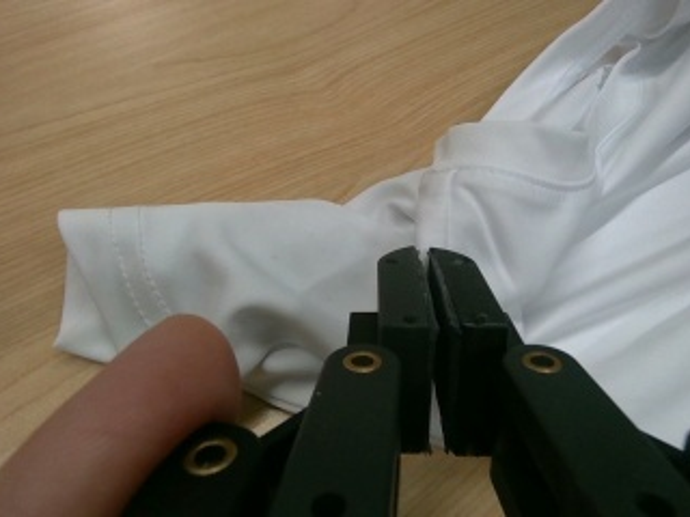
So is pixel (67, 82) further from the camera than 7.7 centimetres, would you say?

yes

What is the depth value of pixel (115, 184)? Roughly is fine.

approx. 16 centimetres

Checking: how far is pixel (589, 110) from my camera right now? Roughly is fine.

approx. 17 centimetres

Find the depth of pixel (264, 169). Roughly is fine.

approx. 17 centimetres

